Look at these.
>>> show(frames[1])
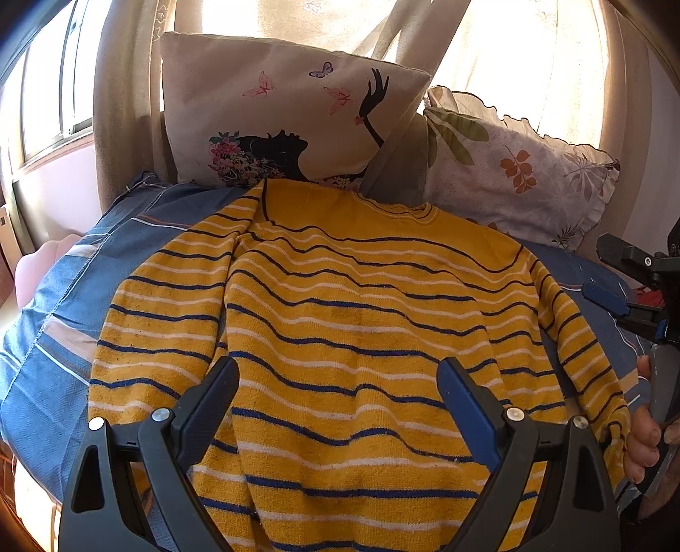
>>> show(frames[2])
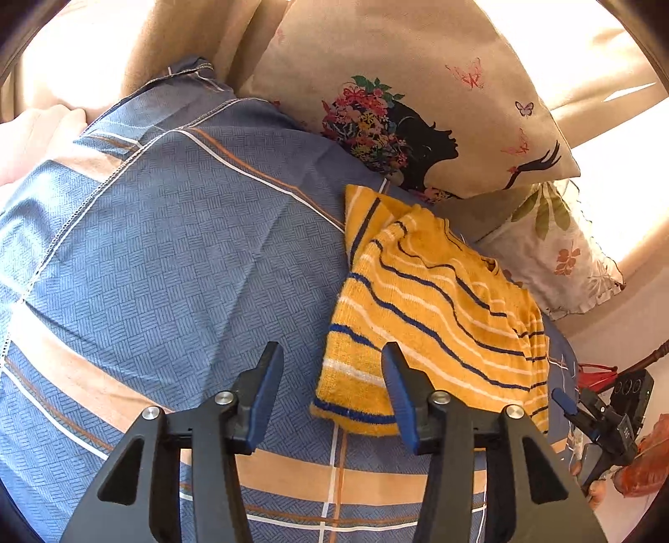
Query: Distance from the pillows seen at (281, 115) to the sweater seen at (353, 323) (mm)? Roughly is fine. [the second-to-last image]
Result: 268 millimetres
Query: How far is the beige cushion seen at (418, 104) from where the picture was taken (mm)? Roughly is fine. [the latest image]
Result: 198 millimetres
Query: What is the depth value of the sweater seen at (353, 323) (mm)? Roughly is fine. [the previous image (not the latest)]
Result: 219 millimetres
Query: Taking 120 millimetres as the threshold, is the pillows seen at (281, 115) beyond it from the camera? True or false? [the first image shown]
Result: true
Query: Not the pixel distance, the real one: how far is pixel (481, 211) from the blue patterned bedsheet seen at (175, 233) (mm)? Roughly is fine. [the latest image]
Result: 463 millimetres
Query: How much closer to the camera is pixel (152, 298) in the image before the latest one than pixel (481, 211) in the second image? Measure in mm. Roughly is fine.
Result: 191 millimetres
